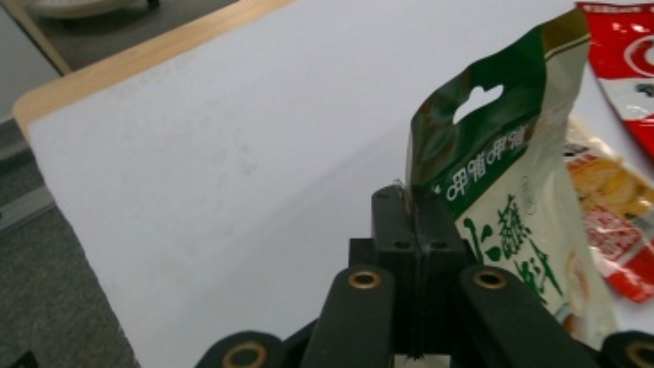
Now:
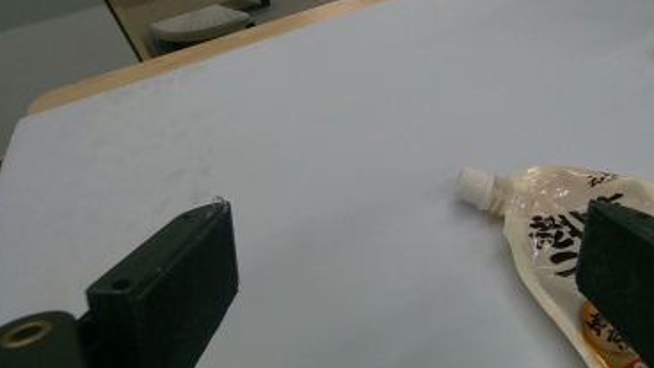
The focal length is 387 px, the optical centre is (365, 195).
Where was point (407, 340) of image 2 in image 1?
hidden
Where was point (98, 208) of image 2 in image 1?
[163, 192]
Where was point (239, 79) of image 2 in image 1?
[236, 65]
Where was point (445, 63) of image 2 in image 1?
[411, 37]
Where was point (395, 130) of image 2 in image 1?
[390, 97]
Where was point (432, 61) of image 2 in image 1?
[400, 36]
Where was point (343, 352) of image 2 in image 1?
hidden
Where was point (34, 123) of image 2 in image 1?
[47, 126]
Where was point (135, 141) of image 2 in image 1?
[165, 131]
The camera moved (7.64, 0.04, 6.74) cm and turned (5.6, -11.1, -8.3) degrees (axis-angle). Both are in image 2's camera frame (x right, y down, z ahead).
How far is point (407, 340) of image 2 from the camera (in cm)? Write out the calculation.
In image 1: hidden, so can't triangulate
Depth by eye ~ 16.7 cm
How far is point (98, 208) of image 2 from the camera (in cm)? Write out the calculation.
In image 1: (163, 192)
Lens distortion: small
With the camera's turn undone = (163, 192) rotated by (-5.6, 11.1, 8.3) degrees = (250, 207)
Parallax in x = 250 - 98 = 152 px
Pixels from centre = 250 - 365 = -115 px
Depth = (focal length * move right - pixels from centre * move ahead) / parallax = (387 * 7.64 - (-115) * 6.74) / 152 = (2956.68 - (-775.1)) / 152 = 3731.78 / 152 = 24.6 cm
